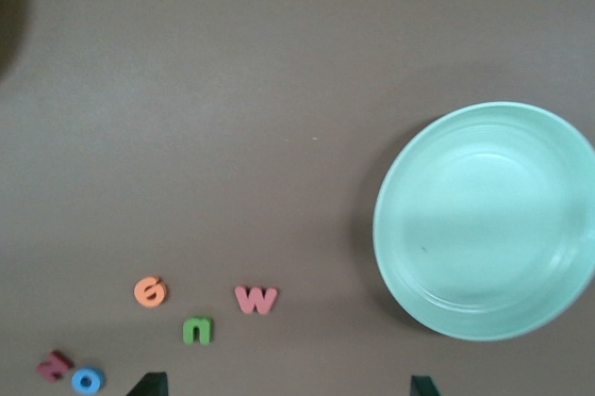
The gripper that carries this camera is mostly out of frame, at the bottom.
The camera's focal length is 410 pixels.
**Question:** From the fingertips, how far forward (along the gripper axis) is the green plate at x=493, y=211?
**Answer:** 19.9 cm

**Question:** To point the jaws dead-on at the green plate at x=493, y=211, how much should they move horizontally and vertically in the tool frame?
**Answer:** Right 16.3 cm / up 5.7 cm

